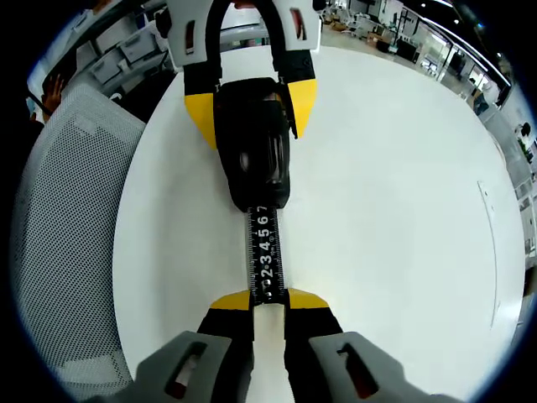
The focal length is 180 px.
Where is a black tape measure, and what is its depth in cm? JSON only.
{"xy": [267, 290], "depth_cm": 11.3}
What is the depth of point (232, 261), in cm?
13.5
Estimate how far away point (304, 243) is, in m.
0.138
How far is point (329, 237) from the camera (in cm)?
13.8
